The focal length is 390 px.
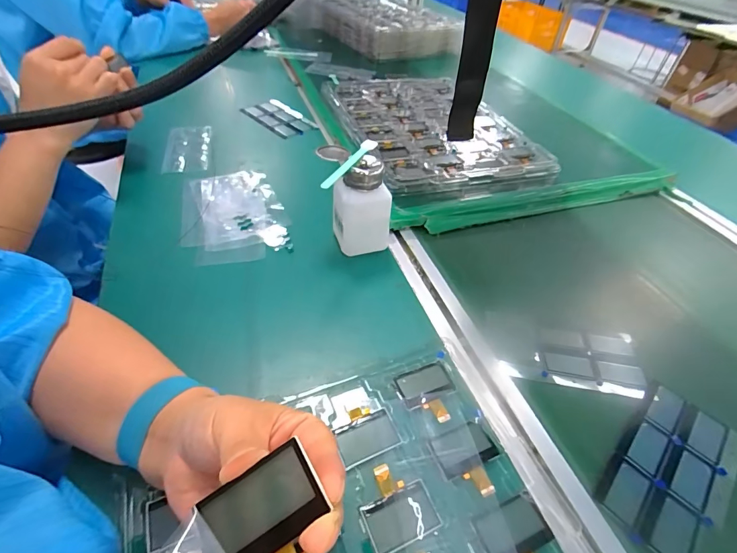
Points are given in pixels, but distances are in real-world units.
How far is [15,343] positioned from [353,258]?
28.5 cm

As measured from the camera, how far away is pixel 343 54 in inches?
36.11

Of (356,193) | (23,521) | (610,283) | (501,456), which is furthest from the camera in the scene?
(610,283)

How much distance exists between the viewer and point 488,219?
1.630ft

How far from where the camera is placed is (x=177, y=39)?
86.5 cm

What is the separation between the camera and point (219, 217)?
1.532ft

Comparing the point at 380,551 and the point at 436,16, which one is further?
the point at 436,16

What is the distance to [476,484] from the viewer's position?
26.8 centimetres

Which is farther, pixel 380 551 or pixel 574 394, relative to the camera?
pixel 574 394

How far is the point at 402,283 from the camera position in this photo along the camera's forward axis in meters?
0.408

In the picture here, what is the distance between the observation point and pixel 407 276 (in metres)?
0.415

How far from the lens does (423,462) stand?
276 mm

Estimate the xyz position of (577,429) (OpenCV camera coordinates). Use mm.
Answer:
(168, 123, 309)

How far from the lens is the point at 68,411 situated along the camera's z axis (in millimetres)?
237

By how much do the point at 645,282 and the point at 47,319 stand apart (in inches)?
22.67

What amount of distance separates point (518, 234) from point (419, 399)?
29.0 centimetres

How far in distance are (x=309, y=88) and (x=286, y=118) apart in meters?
0.136

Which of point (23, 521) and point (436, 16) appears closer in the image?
point (23, 521)

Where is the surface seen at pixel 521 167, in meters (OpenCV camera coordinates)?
(0.212, -0.152, 0.537)

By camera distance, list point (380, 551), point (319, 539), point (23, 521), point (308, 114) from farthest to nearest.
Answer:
1. point (308, 114)
2. point (380, 551)
3. point (23, 521)
4. point (319, 539)

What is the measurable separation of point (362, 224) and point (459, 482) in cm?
25.1

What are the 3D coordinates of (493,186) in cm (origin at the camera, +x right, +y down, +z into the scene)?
(17.2, -12.4, 52.9)

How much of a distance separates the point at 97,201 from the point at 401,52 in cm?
69.5
